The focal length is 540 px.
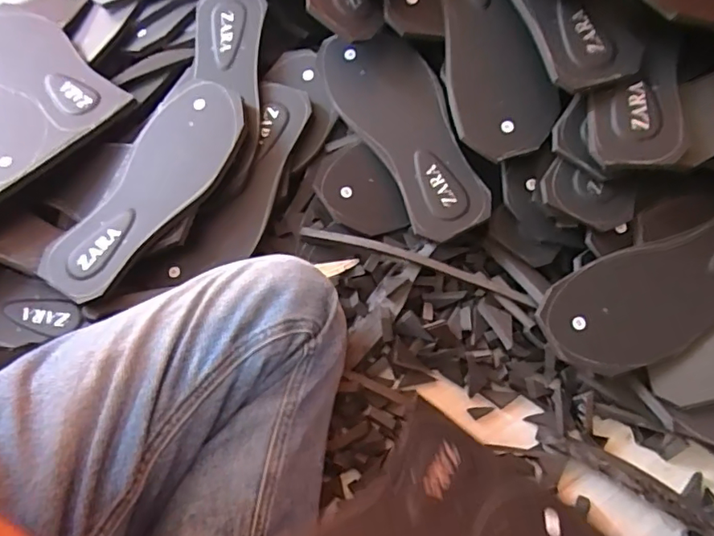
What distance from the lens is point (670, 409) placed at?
1.528ft

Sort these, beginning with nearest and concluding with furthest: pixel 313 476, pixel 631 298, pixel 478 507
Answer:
pixel 478 507 < pixel 313 476 < pixel 631 298

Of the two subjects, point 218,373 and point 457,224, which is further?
point 457,224

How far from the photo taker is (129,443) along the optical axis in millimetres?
353

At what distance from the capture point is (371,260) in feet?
1.733

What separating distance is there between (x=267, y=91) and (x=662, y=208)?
40.4cm

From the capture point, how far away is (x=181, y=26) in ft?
1.973

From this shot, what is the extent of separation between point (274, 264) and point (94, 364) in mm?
146

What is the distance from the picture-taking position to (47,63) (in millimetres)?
594

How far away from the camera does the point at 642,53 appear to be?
1.550 feet

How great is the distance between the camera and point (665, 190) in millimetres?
492

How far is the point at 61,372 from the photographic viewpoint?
382mm

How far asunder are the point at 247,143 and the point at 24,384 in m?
0.283

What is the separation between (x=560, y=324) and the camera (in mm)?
474

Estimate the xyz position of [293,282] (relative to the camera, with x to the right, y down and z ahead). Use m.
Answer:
(-0.048, 0.011, 0.406)

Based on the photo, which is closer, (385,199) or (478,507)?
(478,507)

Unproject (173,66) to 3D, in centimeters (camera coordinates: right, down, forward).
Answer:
(-20.4, -22.3, 59.4)

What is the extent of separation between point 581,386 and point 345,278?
0.248 m

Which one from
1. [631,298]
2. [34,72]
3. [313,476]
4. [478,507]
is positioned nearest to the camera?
[478,507]

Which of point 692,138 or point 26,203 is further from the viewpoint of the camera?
point 26,203

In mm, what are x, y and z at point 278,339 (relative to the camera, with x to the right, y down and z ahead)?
(-56, 51, 385)

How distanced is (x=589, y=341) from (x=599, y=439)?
0.096 meters

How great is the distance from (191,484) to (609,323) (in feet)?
1.203
